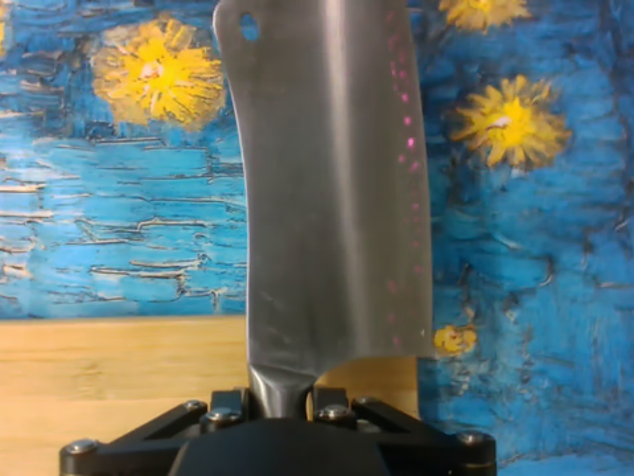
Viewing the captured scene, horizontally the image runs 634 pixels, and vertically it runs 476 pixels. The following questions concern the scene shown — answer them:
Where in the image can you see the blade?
(334, 198)

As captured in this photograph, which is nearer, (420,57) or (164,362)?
(164,362)

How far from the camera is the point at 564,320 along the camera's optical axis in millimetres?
328

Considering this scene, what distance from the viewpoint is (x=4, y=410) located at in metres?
0.288

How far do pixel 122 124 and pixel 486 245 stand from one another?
0.204m

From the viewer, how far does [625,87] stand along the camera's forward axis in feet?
1.090

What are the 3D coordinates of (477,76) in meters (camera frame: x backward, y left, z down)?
(-0.325, -0.086, -0.087)

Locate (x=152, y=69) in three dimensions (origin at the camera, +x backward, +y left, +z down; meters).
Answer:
(-0.311, 0.087, -0.089)

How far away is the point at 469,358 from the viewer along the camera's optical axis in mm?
324

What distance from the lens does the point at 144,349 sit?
29.5cm

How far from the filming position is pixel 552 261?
32.8 cm

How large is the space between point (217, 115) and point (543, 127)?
17.5 centimetres

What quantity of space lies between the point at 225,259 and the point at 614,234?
0.210 meters

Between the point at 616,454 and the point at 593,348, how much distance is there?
0.190ft

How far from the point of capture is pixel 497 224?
0.325 meters

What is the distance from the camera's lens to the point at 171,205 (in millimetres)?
311

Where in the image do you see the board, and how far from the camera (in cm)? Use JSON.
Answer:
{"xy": [49, 396], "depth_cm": 29.0}

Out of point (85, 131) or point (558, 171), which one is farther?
point (558, 171)
